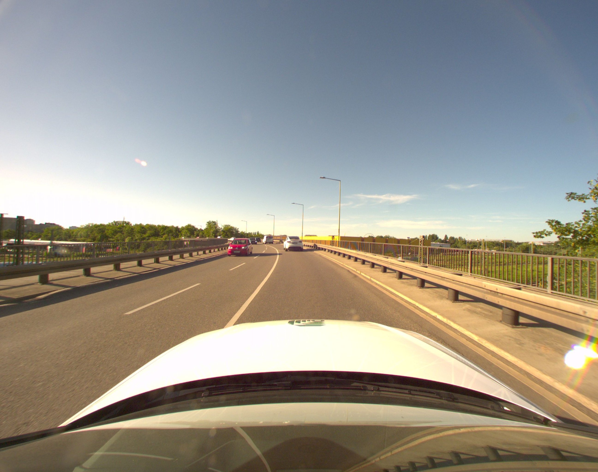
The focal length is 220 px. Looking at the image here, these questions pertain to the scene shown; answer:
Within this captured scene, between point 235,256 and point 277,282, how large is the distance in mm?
10462

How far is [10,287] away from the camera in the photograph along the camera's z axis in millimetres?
6257

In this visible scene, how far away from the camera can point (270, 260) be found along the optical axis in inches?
560

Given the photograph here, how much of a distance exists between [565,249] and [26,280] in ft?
63.6

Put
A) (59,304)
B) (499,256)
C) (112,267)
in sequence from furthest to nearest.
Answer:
(112,267)
(499,256)
(59,304)

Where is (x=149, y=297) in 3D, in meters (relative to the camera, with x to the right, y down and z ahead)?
(-3.92, 1.57, 5.70)

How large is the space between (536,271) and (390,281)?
354 centimetres

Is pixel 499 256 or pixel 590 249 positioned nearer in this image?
pixel 499 256

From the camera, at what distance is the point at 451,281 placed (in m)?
4.61

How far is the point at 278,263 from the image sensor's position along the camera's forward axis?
40.5 feet

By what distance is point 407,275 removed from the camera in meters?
7.87

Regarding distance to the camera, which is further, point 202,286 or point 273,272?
point 273,272

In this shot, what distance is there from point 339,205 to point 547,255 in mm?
22731

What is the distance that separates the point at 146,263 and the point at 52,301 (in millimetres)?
6432

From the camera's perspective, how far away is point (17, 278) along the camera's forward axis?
286 inches

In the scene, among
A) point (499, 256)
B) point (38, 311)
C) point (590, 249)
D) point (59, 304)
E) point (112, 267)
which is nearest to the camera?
point (38, 311)

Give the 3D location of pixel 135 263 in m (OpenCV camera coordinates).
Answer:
(-8.64, 1.47, 11.50)

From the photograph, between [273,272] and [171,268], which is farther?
[171,268]

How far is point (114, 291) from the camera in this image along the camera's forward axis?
6.30m

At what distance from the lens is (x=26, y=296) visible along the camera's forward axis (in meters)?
5.86

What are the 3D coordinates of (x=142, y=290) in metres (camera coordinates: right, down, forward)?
(-4.71, 1.60, 6.54)

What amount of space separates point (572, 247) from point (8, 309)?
17.6 metres

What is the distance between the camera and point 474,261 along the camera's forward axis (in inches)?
305
